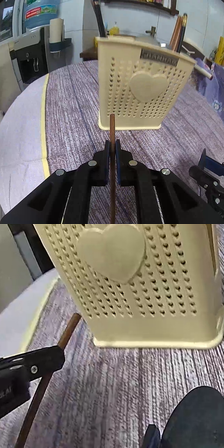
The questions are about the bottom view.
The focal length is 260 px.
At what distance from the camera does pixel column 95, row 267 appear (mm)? 204 millimeters
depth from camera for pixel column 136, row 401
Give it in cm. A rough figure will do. 20 centimeters
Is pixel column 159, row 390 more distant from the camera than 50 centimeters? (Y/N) N
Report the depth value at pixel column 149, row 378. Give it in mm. 211 millimeters
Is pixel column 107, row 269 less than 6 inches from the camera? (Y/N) N
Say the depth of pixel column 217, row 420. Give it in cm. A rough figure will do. 10 centimeters
